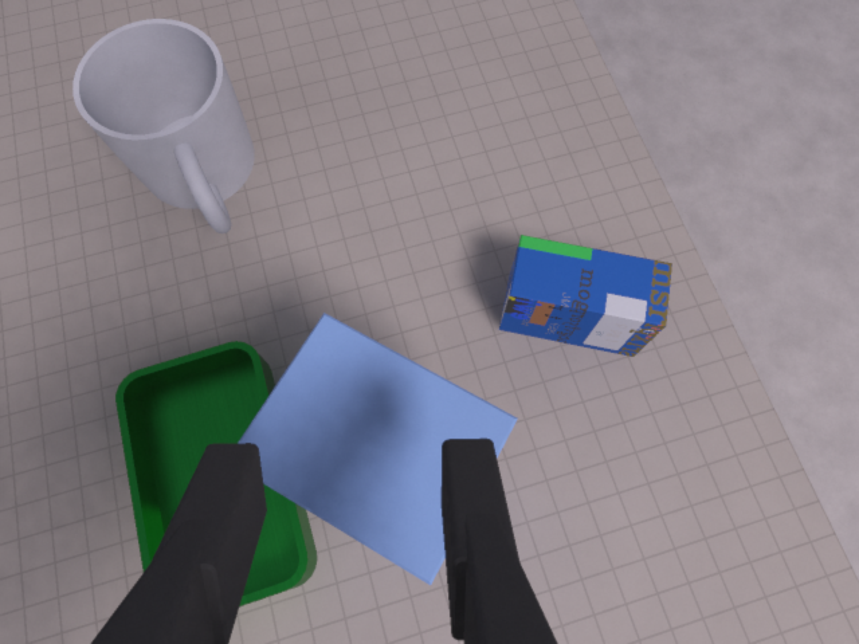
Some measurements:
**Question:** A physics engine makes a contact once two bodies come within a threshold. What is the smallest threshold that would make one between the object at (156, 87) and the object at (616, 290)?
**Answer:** 154mm.

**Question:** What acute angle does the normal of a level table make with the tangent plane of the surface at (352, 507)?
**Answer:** 90°.

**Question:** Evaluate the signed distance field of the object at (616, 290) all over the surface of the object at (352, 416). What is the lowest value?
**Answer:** 74mm.

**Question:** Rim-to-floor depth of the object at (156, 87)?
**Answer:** 72mm.

